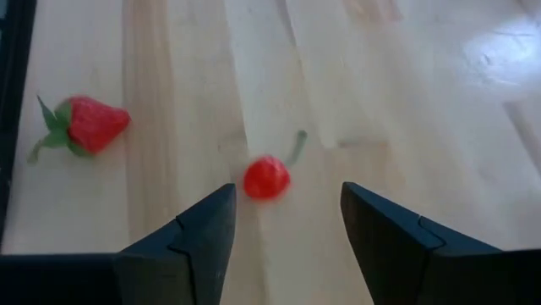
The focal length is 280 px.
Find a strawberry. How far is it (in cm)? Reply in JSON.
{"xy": [84, 125], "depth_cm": 14.7}
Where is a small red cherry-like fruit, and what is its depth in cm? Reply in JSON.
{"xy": [266, 177], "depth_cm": 14.5}
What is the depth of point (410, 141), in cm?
17.4
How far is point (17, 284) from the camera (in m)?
0.04
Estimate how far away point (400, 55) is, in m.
0.20
